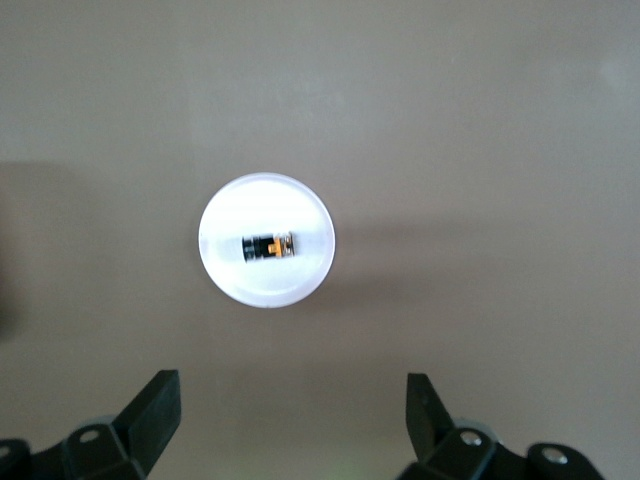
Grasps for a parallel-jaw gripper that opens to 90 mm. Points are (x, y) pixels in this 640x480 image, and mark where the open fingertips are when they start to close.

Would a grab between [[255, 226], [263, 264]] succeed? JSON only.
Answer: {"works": true}

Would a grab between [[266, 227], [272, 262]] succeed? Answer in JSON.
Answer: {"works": true}

